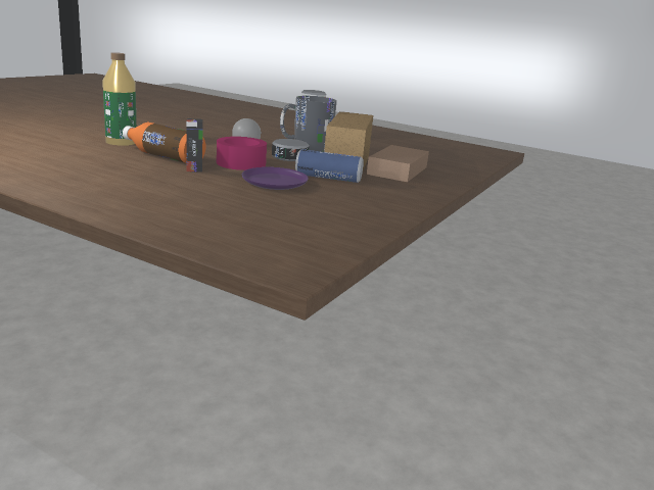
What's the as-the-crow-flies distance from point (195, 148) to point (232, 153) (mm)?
~82 millimeters
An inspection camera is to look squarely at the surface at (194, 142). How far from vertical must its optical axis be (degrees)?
~90°
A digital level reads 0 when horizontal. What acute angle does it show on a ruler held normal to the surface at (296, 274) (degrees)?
~90°
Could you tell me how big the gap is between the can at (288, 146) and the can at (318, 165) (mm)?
~79 millimeters
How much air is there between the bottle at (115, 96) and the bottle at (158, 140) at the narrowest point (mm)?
~15 millimeters
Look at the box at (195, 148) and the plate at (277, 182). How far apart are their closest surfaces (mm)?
~88 millimeters
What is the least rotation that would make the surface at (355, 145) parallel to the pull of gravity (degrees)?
~0°
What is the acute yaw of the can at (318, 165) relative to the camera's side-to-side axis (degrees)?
~11°
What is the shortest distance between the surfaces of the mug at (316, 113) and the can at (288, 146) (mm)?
~10 millimeters
